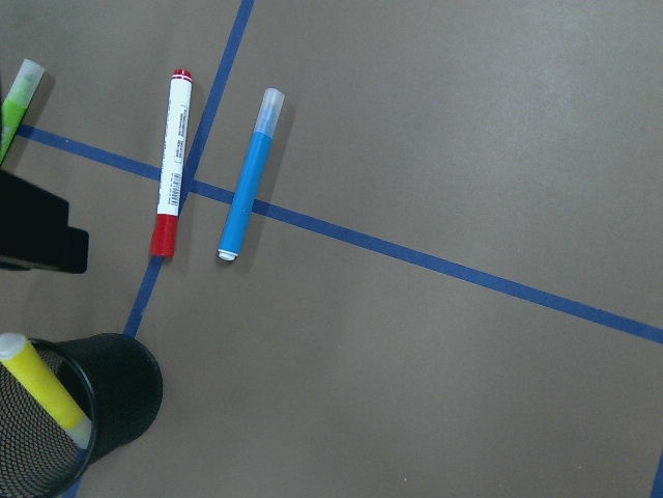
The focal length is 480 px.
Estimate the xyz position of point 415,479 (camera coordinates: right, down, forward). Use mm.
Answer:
(60, 164, 338)

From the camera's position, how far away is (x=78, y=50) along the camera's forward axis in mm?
388

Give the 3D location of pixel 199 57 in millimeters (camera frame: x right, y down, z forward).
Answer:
(-106, -151, 381)

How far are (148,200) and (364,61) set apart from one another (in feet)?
0.655

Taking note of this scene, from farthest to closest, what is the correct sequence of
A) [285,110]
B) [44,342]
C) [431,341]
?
[285,110], [431,341], [44,342]

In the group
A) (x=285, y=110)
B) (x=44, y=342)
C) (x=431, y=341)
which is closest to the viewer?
(x=44, y=342)

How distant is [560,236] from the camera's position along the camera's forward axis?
35.1 centimetres

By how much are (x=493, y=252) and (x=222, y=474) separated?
25.5 cm

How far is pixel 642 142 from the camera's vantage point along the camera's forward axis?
0.355 m

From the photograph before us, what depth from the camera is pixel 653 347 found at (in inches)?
13.35

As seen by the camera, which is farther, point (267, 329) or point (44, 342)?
point (267, 329)

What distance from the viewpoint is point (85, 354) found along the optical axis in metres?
0.289

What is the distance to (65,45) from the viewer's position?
0.389m

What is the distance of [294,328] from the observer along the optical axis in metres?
0.354

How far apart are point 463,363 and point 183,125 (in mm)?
274

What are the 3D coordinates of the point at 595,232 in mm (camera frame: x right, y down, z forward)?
(193, -11, 350)

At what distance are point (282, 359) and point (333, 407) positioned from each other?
5.0 cm

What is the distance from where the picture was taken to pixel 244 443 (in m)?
0.347

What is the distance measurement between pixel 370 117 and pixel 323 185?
0.064 m

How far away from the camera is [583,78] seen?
0.363 m

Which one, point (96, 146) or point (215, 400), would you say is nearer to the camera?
point (215, 400)

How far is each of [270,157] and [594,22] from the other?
0.270 metres
